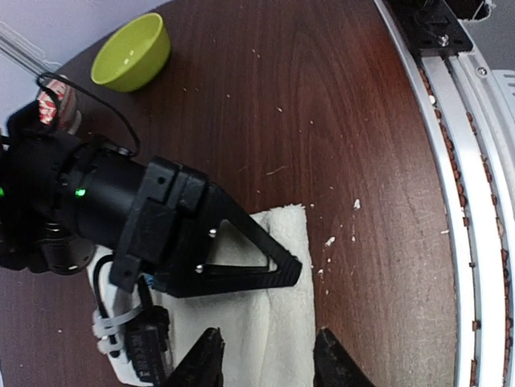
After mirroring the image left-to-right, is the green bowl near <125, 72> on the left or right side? Right
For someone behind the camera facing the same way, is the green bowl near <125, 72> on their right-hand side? No
